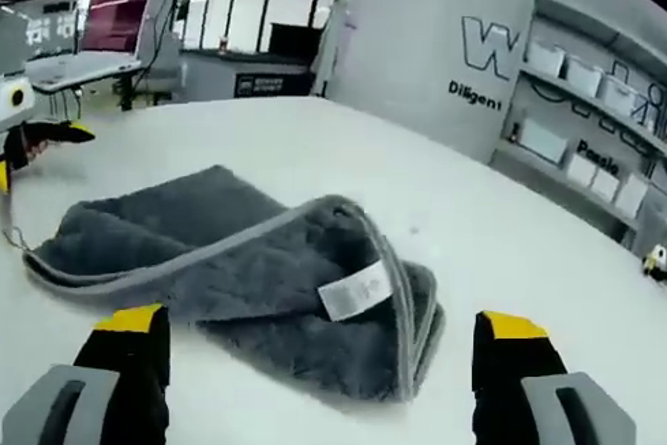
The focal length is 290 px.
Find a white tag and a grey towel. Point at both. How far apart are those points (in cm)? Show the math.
White tag: pixel (351, 295), depth: about 19.6 cm
Grey towel: pixel (236, 264), depth: about 20.3 cm
Difference in the image plane: about 8.6 cm
Depth difference = 20.3 - 19.6 = 0.7 cm
Total distance = sqrt(difference in the image plane^2 + depth difference^2) = sqrt(8.6^2 + 0.7^2) = 8.6 cm
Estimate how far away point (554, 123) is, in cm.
170.6
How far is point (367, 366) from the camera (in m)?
0.171
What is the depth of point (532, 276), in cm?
33.0
